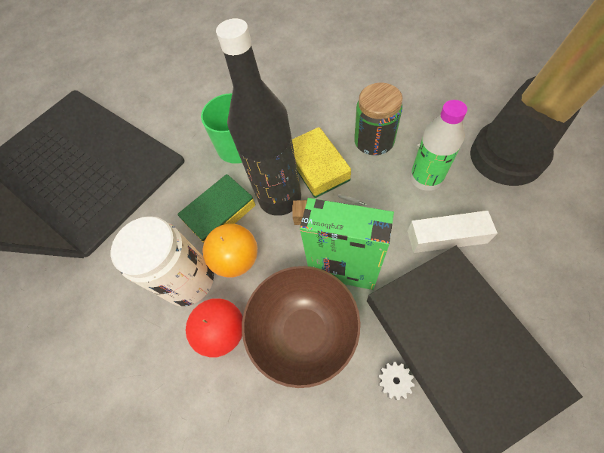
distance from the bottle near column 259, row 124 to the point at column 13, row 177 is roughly 56 cm
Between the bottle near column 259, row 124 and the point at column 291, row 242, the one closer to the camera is the bottle near column 259, row 124.
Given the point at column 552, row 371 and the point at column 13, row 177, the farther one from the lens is the point at column 13, row 177.
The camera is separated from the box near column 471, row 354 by 41 cm.
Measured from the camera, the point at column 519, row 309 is 47 cm away.
